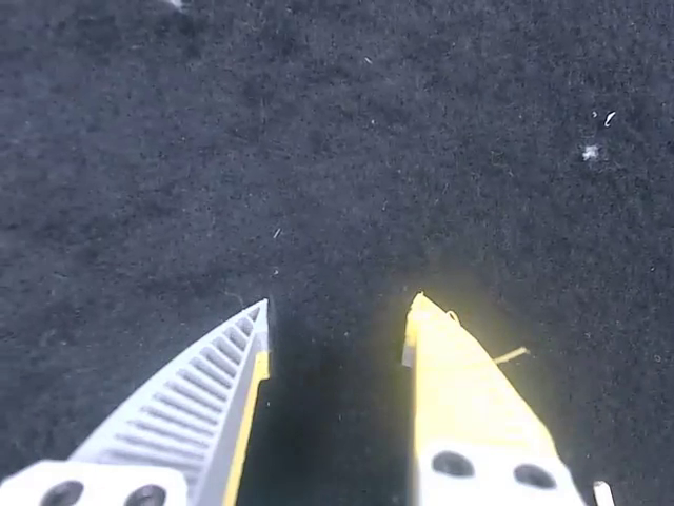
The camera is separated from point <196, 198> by 13.7 centimetres.
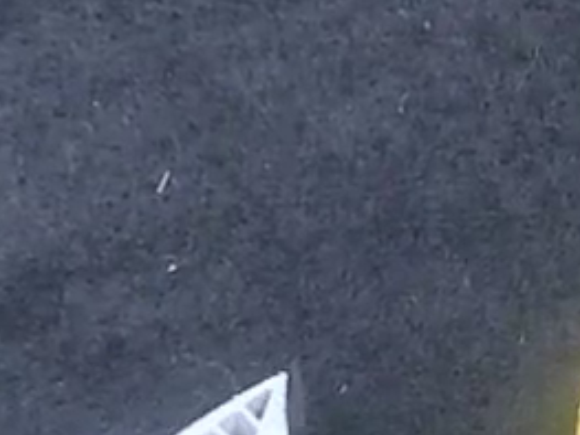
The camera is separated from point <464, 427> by 14.7 centimetres.
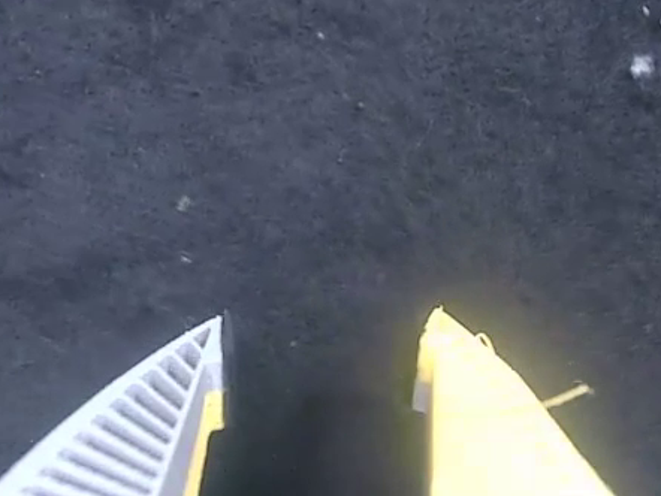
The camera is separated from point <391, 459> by 15.4 centimetres.
